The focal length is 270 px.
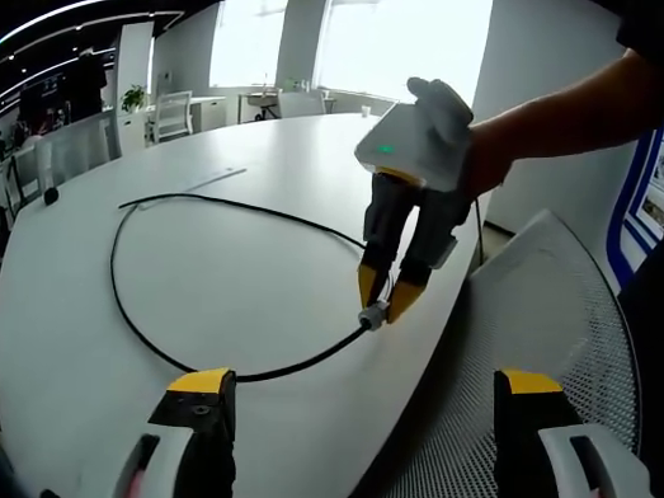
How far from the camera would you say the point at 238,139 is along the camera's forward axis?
37.86 inches

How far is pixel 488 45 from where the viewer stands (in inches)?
58.94

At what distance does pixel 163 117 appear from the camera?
8.058 ft

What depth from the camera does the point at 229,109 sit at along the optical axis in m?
3.473

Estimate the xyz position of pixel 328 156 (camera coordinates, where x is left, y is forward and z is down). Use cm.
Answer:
(1.7, 82.5, -29.4)

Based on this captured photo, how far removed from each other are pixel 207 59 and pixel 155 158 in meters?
4.546

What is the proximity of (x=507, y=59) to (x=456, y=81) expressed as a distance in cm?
55.5

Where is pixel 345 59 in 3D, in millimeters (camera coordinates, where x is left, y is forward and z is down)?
(-88, 2418, -2086)

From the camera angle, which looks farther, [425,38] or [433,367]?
[425,38]

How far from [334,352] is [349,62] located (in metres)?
3.038

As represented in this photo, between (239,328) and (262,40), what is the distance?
4.113 m

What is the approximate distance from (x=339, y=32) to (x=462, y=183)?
10.388 ft

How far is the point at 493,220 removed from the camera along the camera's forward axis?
2148mm

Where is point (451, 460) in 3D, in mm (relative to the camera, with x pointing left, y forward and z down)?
(-85, 142, 162)

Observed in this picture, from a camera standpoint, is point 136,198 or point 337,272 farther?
point 136,198

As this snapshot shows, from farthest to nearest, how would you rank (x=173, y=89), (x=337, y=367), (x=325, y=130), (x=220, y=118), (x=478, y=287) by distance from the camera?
(x=173, y=89) > (x=220, y=118) > (x=325, y=130) > (x=478, y=287) > (x=337, y=367)

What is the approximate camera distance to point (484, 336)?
0.255 meters

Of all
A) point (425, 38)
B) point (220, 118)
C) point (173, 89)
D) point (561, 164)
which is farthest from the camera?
point (173, 89)

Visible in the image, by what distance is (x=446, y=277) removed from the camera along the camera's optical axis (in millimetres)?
378

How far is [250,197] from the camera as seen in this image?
534 mm

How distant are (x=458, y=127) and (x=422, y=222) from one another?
0.295ft

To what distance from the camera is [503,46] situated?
1.419 metres

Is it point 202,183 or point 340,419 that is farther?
point 202,183
